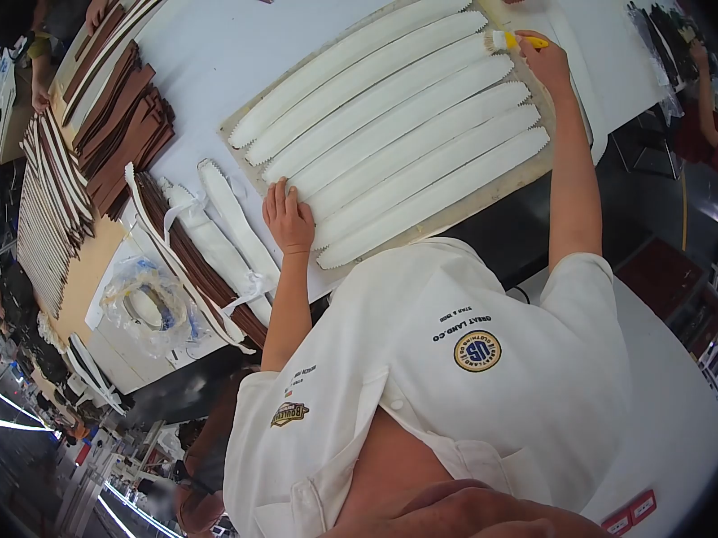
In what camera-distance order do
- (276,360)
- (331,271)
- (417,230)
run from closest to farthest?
(276,360)
(417,230)
(331,271)

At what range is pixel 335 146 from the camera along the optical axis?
1.582 ft

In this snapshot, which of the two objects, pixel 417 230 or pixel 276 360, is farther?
pixel 417 230

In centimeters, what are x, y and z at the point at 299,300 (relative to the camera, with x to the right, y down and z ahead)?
(-11.0, 5.9, 50.5)

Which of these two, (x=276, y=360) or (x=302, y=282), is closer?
(x=276, y=360)

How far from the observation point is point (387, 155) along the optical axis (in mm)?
488

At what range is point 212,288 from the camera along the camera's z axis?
58.0 cm

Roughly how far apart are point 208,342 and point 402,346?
712 millimetres

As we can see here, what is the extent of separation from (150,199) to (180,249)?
0.140 m

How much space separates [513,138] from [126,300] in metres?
1.079

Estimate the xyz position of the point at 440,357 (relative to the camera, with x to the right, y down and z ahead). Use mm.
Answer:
(71, 77, 225)

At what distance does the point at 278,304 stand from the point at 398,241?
0.878 ft

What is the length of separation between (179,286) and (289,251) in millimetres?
333

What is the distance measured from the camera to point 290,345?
441 mm

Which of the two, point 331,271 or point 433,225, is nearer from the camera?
point 433,225

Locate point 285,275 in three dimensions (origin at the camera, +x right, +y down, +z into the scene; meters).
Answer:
(-0.141, 0.014, 0.526)

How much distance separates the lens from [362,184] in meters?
0.514

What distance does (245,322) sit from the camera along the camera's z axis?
0.623 m

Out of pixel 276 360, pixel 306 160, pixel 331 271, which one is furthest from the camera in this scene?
pixel 331 271

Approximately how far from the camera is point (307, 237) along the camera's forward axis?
1.788 feet

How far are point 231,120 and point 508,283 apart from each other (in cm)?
102.1

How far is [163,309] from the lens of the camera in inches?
25.07

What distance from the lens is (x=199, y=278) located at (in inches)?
22.14
